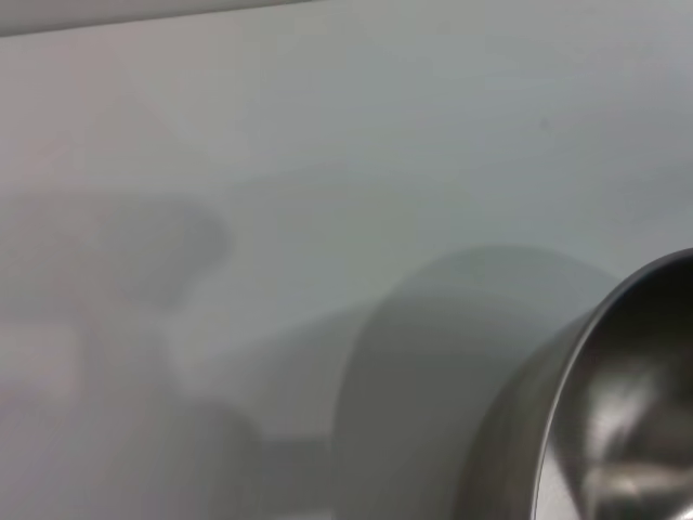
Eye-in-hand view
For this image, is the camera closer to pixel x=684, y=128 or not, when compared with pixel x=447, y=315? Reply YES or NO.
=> NO
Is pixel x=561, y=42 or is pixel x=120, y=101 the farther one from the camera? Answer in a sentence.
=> It's pixel x=561, y=42.
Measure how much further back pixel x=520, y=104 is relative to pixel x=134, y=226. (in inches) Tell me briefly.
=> Close to 3.5 in.
